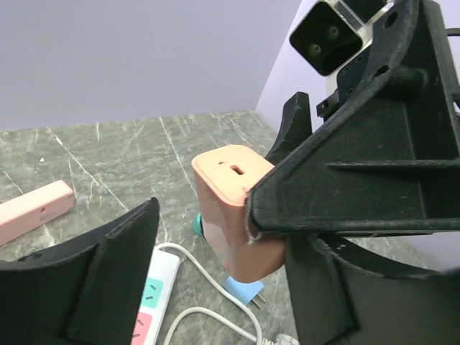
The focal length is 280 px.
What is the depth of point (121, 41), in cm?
51.9
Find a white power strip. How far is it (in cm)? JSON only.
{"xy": [163, 267], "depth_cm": 35.8}
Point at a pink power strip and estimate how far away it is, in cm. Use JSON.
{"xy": [26, 212], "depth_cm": 34.1}
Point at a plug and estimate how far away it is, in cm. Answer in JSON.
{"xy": [245, 292], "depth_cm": 37.6}
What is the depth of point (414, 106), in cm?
11.6
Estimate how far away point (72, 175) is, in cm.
46.0
